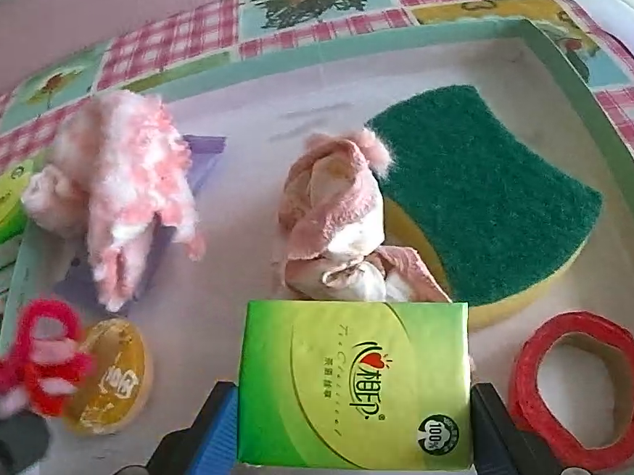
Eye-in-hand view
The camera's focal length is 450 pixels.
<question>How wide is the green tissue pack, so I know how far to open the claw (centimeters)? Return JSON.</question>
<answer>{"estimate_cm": 6.0}</answer>
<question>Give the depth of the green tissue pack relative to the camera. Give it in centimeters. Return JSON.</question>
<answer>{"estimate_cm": 11.2}</answer>
